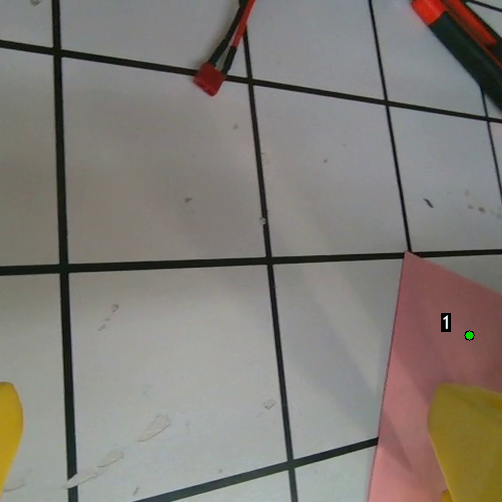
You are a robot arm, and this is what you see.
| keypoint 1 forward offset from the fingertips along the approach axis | 14.2 cm |
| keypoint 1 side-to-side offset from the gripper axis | right 15.8 cm |
